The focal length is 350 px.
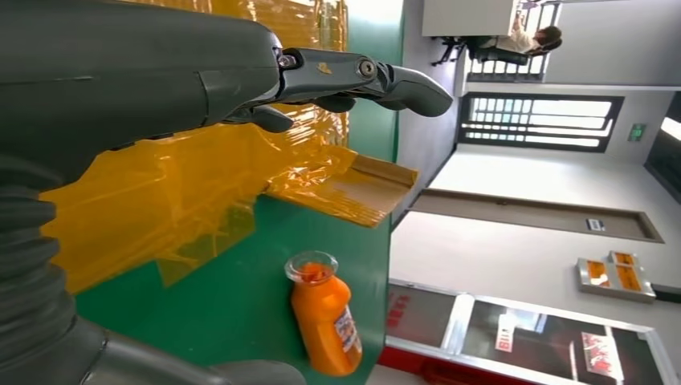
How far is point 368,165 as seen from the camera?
0.551m
